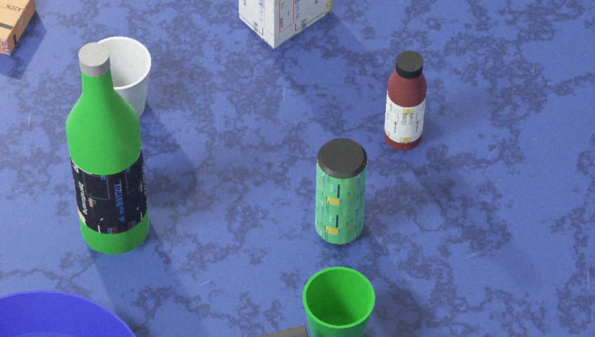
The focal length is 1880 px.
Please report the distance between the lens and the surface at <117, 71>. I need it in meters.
2.2 m.
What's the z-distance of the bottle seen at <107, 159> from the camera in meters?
1.9 m.
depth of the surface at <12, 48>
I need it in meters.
2.2 m.
